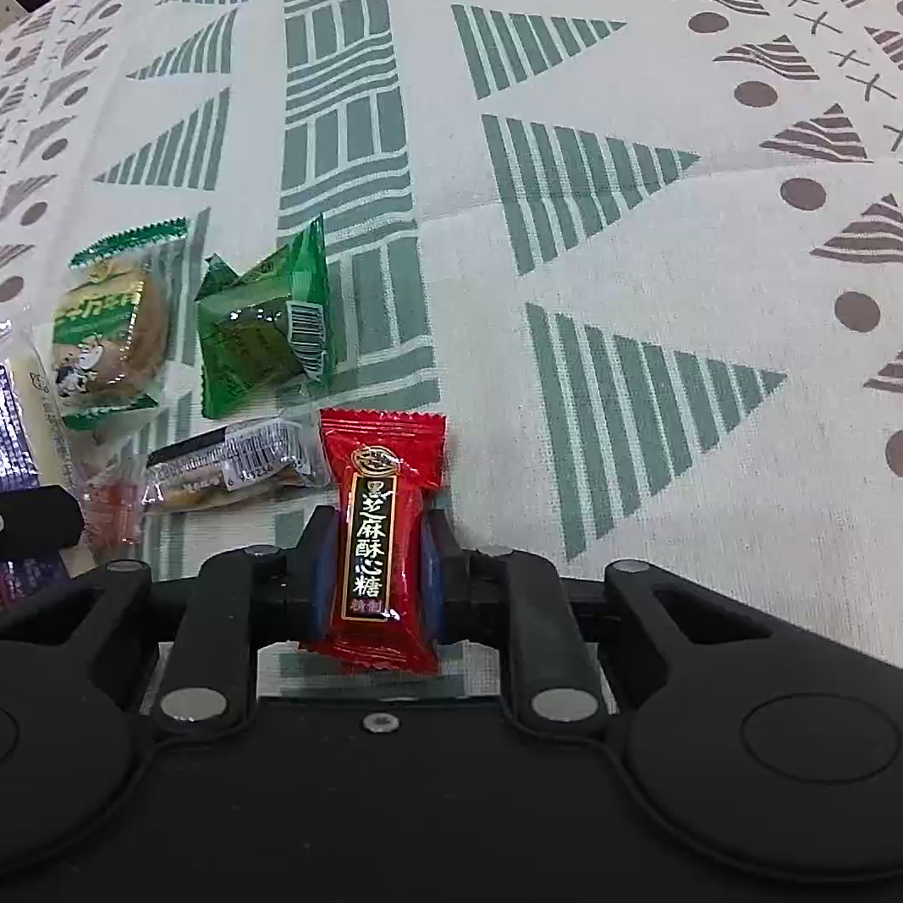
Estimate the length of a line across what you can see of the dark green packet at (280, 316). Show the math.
Physical span ≈ 4.2 cm
Edges: (197, 322), (329, 313)
Apparent span = √((329 - 197)² + (322 - 313)²) = 132 px
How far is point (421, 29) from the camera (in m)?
0.261
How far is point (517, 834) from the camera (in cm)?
4.0
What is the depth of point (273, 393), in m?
0.201
